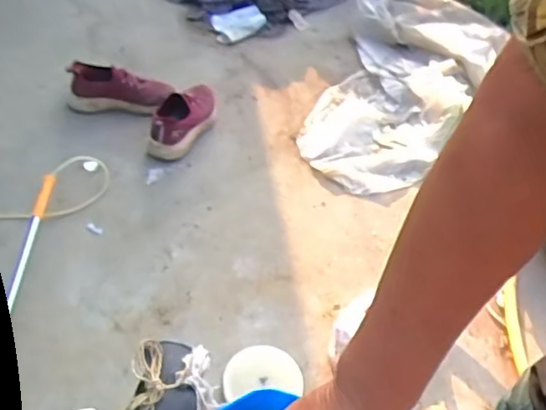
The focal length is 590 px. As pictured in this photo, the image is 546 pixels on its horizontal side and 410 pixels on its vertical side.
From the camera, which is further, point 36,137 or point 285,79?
point 285,79

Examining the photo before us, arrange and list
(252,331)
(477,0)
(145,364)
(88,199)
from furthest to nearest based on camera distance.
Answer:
(477,0)
(88,199)
(252,331)
(145,364)

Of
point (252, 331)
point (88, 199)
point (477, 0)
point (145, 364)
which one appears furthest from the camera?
point (477, 0)

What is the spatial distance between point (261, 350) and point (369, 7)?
1.22 meters

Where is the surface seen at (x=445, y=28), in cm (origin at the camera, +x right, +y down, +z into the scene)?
(50.2, -51.3, 170.6)

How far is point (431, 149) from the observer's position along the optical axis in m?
1.45

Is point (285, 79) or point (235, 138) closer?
point (235, 138)

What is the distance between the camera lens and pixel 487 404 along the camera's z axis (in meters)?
1.04

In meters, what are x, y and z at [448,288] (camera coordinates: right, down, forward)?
(0.104, 0.049, 0.348)

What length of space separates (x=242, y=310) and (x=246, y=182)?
0.36 m

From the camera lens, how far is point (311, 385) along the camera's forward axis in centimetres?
102.3

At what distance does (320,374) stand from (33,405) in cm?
50.2

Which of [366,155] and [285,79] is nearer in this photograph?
[366,155]

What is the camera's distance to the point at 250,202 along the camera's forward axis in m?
1.32

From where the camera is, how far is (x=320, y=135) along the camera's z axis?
57.87 inches

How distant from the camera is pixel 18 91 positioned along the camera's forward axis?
4.875 ft

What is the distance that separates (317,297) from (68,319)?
0.46 meters

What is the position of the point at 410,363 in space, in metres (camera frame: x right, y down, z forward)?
(0.087, 0.100, 0.368)

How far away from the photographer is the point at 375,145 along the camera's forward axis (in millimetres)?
1491

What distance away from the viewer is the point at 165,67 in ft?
5.52

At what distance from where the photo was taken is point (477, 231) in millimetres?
334

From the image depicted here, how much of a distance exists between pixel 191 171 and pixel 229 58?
50.0cm

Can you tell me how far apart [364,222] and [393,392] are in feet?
3.01
